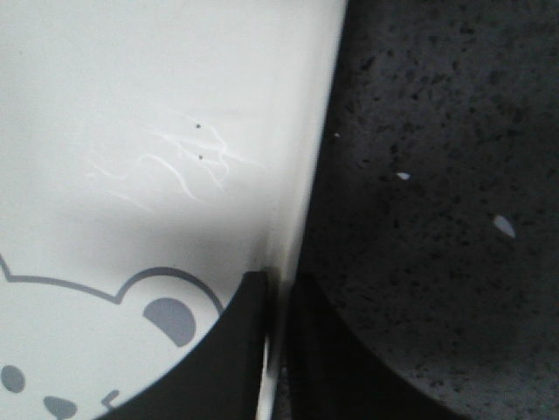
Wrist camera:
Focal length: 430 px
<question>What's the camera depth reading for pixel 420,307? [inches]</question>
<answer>Looks like 4.9 in.</answer>
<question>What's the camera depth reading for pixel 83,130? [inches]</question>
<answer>Looks like 4.7 in.</answer>
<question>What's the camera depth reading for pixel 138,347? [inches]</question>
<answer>Looks like 5.4 in.</answer>
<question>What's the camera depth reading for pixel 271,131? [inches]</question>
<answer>Looks like 4.5 in.</answer>
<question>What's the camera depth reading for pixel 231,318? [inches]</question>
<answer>Looks like 3.6 in.</answer>
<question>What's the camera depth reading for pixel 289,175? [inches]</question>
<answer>Looks like 4.6 in.</answer>
